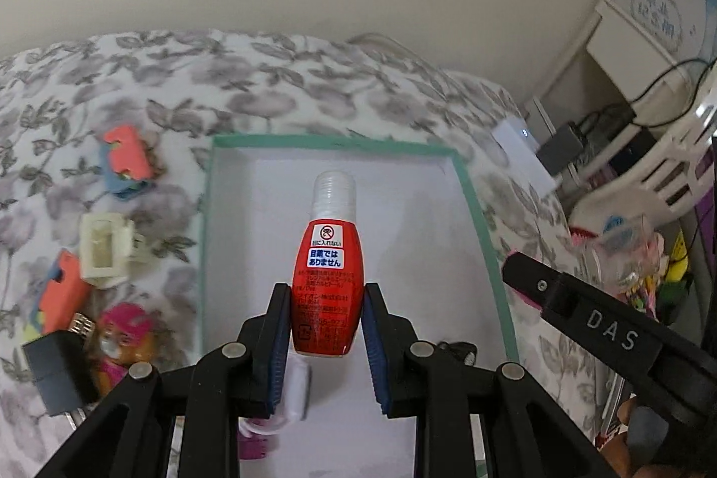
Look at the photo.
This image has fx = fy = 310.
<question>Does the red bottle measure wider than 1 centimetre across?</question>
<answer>yes</answer>
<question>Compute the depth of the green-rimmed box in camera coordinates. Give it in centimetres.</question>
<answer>24.4 centimetres</answer>
